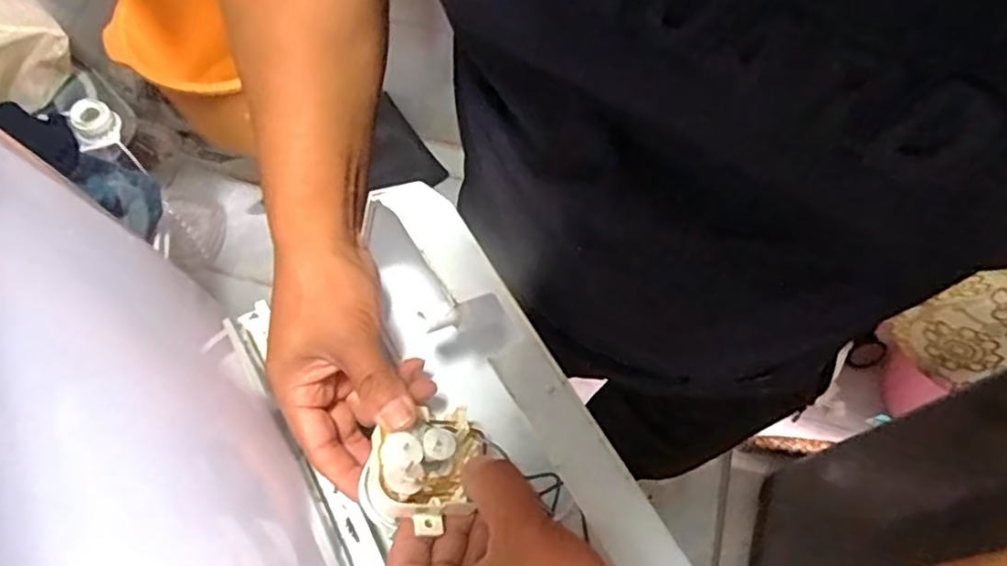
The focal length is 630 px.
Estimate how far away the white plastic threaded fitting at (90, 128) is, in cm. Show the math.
Opposite edges: (68, 123), (122, 123)
Actual span ≈ 9.0 cm
Apparent span = 122 - 68 = 54 px
Depth = focal length · actual span / apparent span = 630 · 9.0 / 54 = 105.0 cm
